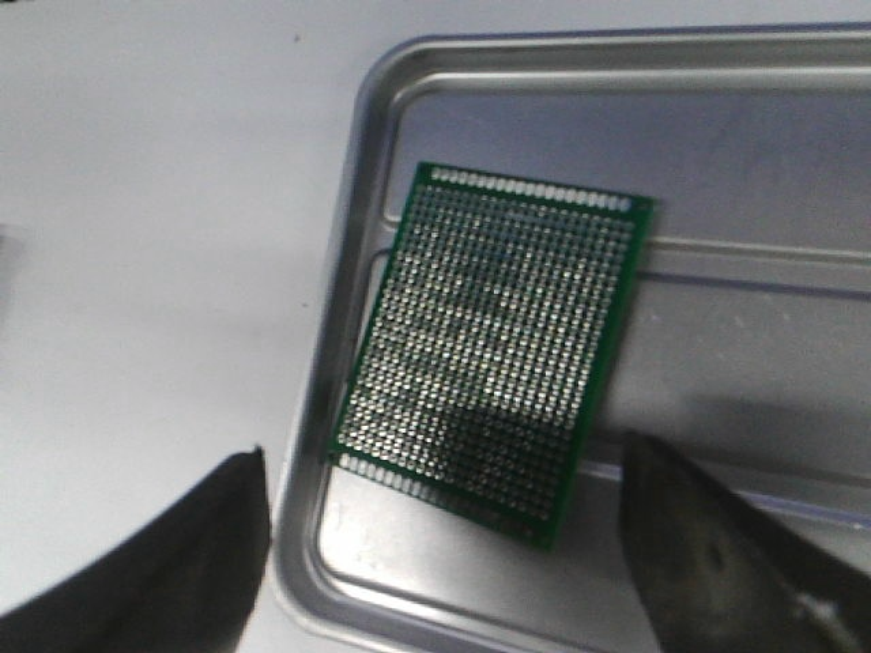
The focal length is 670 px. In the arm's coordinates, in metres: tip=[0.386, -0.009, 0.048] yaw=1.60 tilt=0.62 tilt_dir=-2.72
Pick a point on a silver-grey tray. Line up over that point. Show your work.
Silver-grey tray: at (739, 128)
Going straight down, the gripper lands at: (493, 483)
Offset right in the image ≈ 0.059 m
Offset up in the image ≈ 0.077 m
Image right, in the arm's axes = (cos(yaw), sin(yaw)) = (cos(1.60), sin(1.60)) = (-0.029, 1.000)
Image up, in the arm's axes = (-sin(yaw), cos(yaw)) = (-1.000, -0.029)
Move = offset right × image right + offset up × image up = 0.059 × (-0.029, 1.000) + 0.077 × (-1.000, -0.029) = (-0.079, 0.057) m
Goal = tip + move = (0.386, -0.009) + (-0.079, 0.057) = (0.307, 0.048) m
Distance to move = √((-0.079)² + 0.057²) = 0.097 m
Lined up before moving (within 0.02 m)? 0.097 ≥ 0.02, so no
